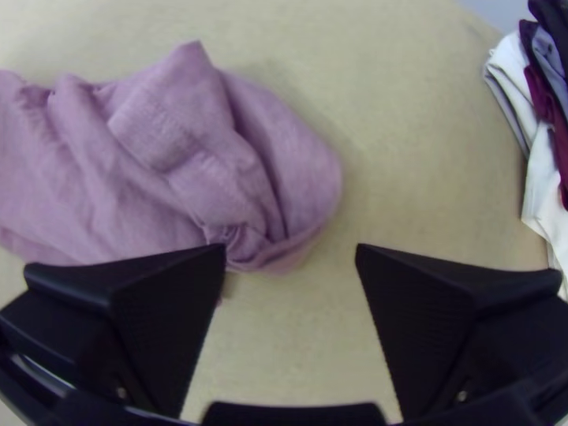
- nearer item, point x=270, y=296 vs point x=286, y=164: point x=286, y=164
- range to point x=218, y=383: 15.2 cm
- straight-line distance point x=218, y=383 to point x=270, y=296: 7.4 cm
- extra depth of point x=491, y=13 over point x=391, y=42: 5.2 cm
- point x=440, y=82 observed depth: 18.2 cm
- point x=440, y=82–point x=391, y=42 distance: 5.4 cm
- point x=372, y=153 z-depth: 17.1 cm
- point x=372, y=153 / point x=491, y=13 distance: 36.4 cm
